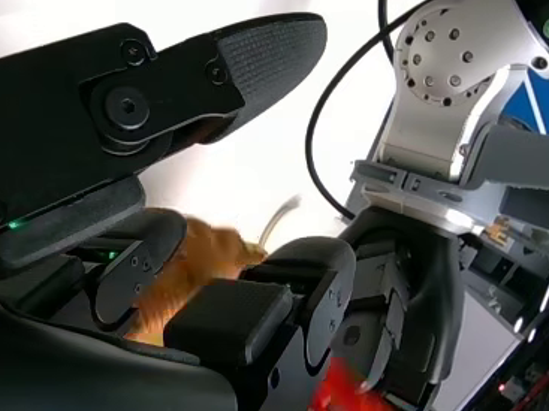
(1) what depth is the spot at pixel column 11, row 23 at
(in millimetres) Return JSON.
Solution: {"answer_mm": 197}
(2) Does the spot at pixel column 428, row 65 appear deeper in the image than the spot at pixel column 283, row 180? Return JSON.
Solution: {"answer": false}
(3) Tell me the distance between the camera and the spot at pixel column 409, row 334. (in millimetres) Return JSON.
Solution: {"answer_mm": 323}
